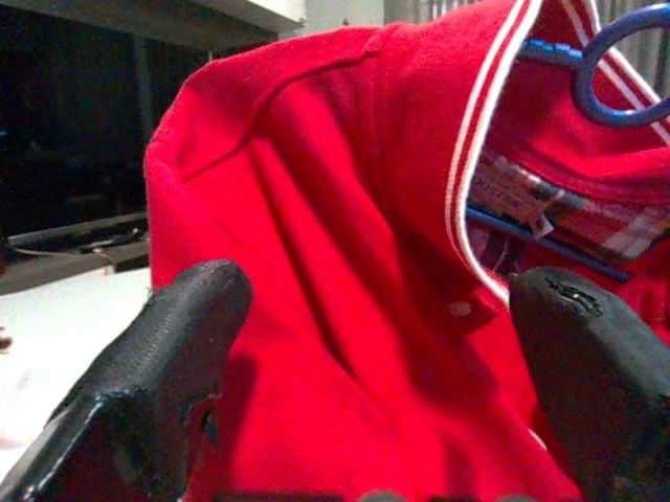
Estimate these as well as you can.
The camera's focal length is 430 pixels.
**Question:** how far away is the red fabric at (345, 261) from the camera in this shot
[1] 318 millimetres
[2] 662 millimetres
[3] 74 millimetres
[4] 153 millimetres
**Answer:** 4

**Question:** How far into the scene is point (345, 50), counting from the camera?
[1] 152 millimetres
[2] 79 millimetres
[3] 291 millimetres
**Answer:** 1

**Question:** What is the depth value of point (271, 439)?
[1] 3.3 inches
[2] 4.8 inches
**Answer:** 2

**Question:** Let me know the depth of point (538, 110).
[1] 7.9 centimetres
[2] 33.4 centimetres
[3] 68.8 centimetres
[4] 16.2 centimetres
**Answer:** 4

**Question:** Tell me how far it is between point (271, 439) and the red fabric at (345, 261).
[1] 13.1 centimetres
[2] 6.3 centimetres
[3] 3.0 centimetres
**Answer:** 2

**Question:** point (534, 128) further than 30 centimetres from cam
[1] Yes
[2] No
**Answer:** 2

